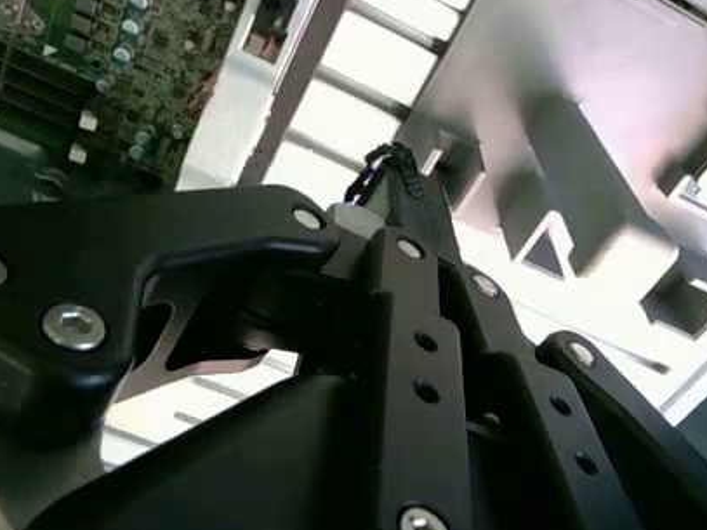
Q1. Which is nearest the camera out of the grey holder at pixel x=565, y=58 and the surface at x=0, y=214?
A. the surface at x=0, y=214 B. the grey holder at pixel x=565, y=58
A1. A

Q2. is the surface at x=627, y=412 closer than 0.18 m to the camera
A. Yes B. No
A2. A

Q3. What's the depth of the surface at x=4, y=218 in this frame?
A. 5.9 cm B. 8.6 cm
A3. B

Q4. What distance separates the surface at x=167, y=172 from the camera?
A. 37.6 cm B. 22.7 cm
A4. A

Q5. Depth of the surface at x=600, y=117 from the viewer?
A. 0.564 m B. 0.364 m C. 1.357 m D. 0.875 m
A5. B

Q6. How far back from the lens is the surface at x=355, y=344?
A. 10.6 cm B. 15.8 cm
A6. A

